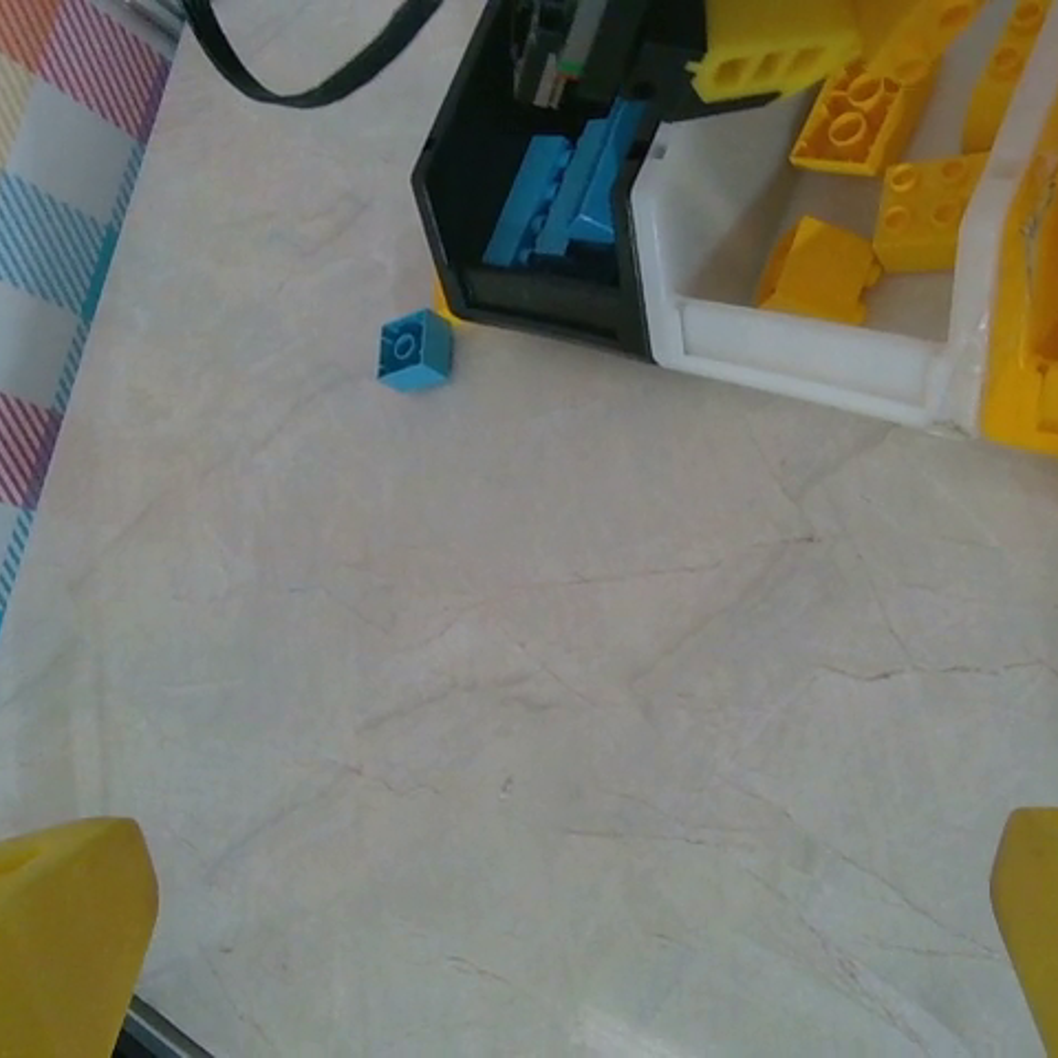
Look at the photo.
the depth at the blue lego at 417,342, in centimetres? 43.1 centimetres.
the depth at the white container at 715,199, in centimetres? 31.1 centimetres.
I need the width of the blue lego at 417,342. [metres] 0.037 metres.
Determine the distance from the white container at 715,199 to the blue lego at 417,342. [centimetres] 17.6 centimetres.
